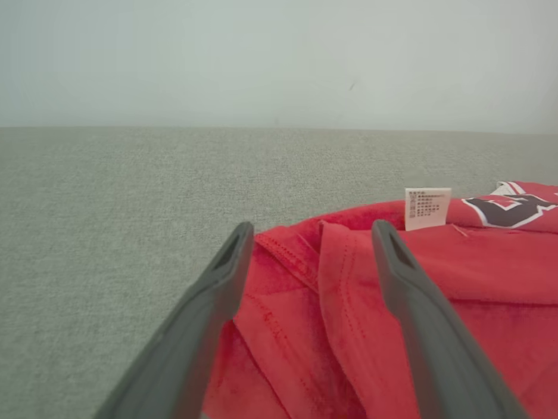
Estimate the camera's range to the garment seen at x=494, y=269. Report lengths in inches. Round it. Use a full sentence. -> The estimated depth of the garment seen at x=494, y=269 from the camera is 6 inches.
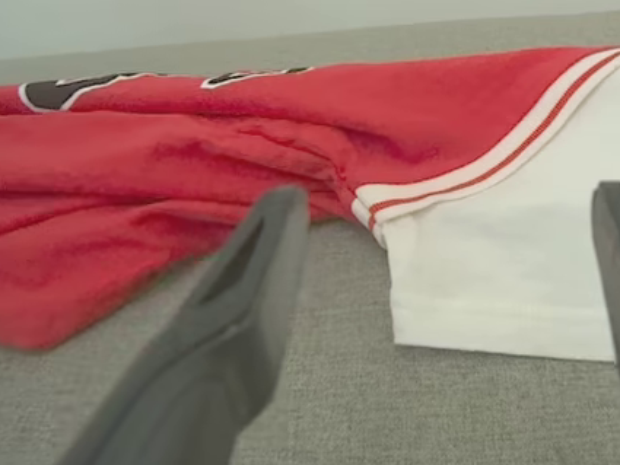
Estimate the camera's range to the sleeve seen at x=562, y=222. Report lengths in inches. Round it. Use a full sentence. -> The estimated depth of the sleeve seen at x=562, y=222 from the camera is 9 inches.
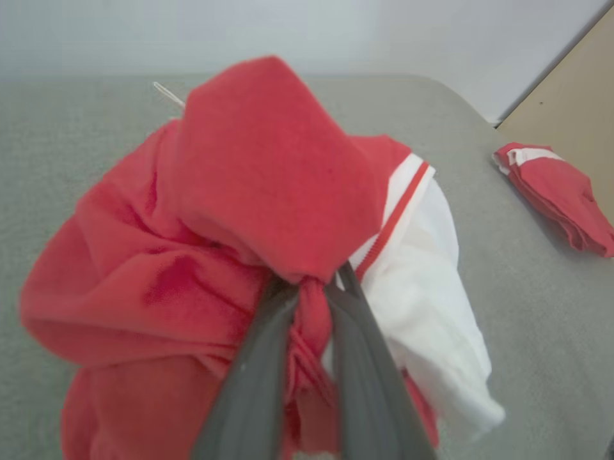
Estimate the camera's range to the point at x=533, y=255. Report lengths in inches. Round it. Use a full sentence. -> The estimated depth of the point at x=533, y=255 from the camera is 12 inches.
